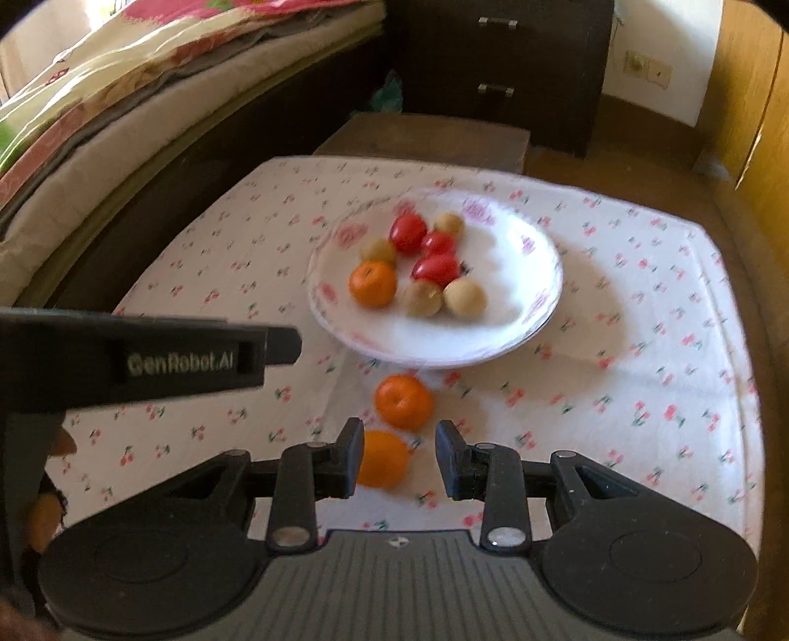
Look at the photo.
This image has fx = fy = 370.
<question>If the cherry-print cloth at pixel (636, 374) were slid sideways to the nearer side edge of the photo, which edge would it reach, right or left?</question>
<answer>Right.</answer>
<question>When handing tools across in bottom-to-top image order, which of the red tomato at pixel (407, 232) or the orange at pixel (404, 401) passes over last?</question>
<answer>The red tomato.</answer>
